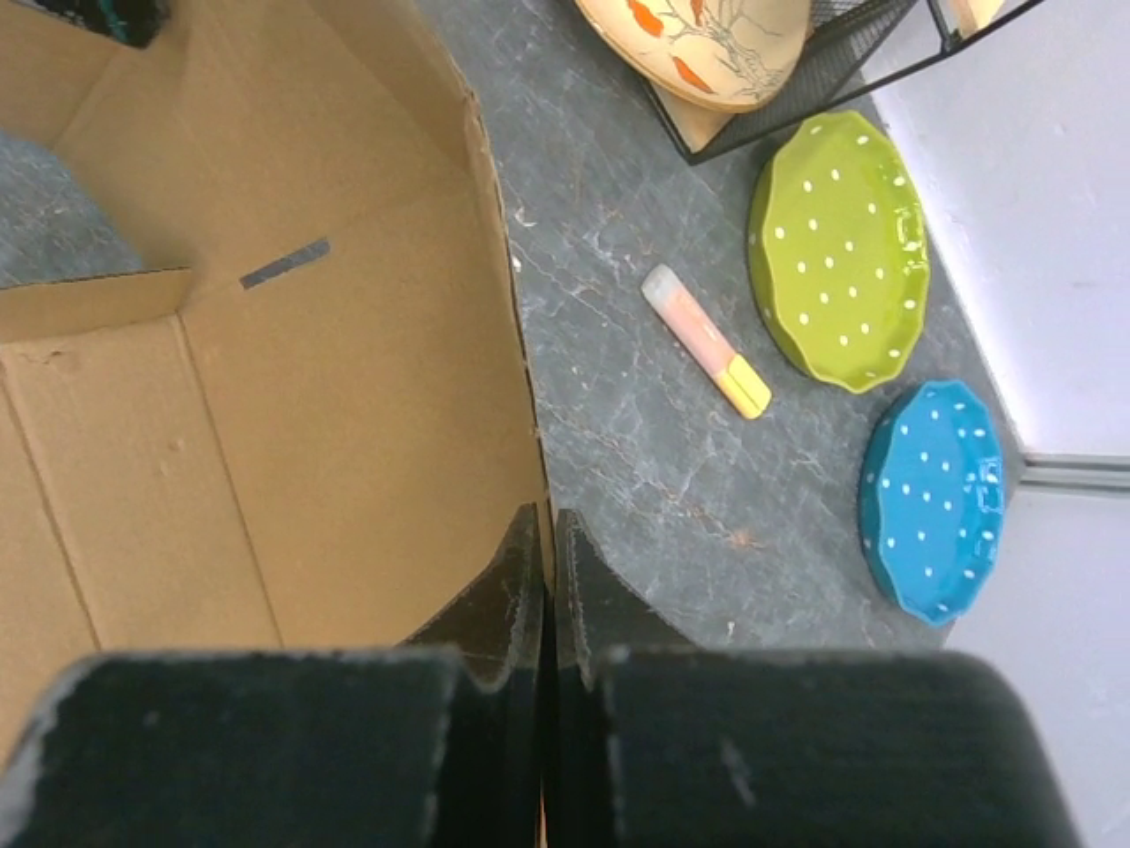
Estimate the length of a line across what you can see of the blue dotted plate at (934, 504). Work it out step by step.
Real size ≈ 19.3 cm
Edge pixels: (932, 380), (932, 624)
Size in pixels = 624 - 380 = 244 px
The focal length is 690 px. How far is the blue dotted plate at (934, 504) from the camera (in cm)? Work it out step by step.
Distance = focal length × real size / size in pixels = 690 × 19.3 / 244 = 54.6 cm
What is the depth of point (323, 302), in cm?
19.5
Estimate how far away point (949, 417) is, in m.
0.579
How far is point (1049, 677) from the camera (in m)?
0.561
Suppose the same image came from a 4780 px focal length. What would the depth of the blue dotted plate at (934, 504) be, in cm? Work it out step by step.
Distance = focal length × real size / size in pixels = 4780 × 19.3 / 244 = 378.1 cm
